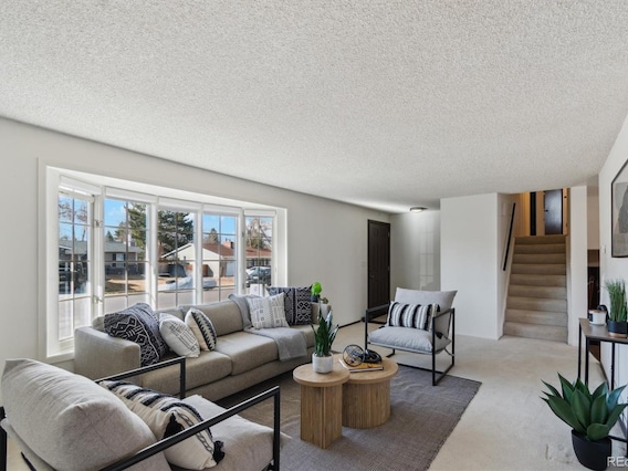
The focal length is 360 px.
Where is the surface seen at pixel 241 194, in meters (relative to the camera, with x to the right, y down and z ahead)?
(-0.90, -0.52, 4.50)

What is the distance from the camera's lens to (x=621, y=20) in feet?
4.56

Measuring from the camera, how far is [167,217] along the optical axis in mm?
4168

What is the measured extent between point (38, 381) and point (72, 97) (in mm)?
1692

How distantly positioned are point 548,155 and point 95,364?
4251 mm

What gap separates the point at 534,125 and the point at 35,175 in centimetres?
370

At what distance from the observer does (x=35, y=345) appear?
2.73m

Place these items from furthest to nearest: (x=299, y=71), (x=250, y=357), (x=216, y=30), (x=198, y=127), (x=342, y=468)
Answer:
1. (x=250, y=357)
2. (x=198, y=127)
3. (x=342, y=468)
4. (x=299, y=71)
5. (x=216, y=30)

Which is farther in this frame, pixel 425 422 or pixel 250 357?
pixel 250 357

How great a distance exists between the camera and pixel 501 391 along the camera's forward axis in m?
3.27

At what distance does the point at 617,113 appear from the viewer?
231 cm

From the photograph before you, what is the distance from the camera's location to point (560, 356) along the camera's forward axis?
435cm

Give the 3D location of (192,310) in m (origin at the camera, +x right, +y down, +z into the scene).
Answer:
(-1.14, 0.70, 3.42)

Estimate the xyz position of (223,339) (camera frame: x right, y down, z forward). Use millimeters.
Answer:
(-889, 1035, 3585)

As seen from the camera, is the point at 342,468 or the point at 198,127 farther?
the point at 198,127

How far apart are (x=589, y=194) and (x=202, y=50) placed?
6131 mm

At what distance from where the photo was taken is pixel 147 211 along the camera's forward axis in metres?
4.00

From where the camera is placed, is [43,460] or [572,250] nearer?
[43,460]

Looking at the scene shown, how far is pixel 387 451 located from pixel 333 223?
4198 mm

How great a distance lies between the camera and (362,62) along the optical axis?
175cm

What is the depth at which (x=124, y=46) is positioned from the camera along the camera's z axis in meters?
1.65

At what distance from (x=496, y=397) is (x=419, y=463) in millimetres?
1368

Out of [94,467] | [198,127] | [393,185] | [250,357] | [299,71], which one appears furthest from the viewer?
[393,185]
